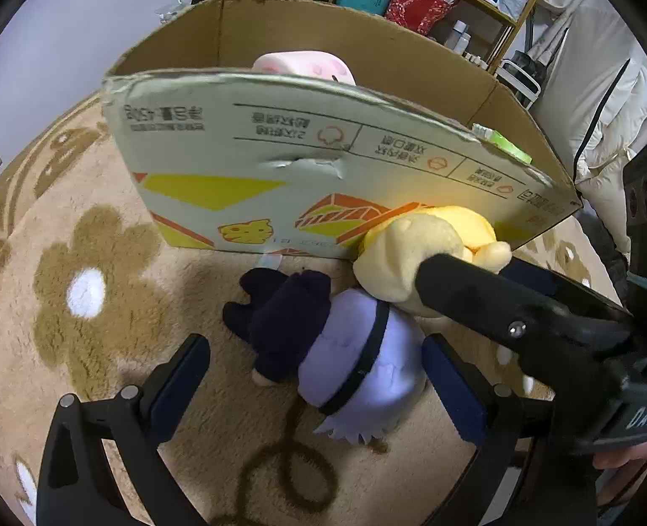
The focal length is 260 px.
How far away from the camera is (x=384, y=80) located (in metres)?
0.17

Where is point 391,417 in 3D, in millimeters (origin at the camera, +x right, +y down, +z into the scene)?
(32, 71, 103)

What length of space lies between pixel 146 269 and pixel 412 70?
24.1 cm

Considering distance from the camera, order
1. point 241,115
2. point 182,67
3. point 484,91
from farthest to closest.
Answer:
point 484,91 → point 182,67 → point 241,115

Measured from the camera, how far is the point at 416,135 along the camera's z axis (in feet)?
0.22

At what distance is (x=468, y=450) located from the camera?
0.13 meters

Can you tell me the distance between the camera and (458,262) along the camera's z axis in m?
0.07

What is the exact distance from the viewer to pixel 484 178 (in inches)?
3.34

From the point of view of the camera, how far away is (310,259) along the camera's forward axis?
6.22 inches

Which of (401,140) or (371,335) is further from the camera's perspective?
(371,335)

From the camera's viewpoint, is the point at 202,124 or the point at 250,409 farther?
the point at 250,409

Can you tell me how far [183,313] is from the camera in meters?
0.12

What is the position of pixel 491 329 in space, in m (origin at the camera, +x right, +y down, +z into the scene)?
(0.050, 0.020, 0.064)

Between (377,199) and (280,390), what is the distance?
105mm

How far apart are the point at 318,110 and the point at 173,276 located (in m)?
0.12

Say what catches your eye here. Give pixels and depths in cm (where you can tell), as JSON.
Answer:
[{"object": "open cardboard box", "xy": [277, 164], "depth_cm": 8.0}, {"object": "purple-and-lilac doll", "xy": [332, 349], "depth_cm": 10.2}, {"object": "beige carpet", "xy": [79, 358]}, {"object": "patterned rug", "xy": [109, 248], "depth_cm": 12.3}, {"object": "purple doll", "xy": [345, 366], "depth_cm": 9.8}, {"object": "yellow plush", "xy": [421, 257], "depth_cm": 8.5}]

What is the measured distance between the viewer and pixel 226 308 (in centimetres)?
12.6

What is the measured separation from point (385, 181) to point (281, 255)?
80 mm
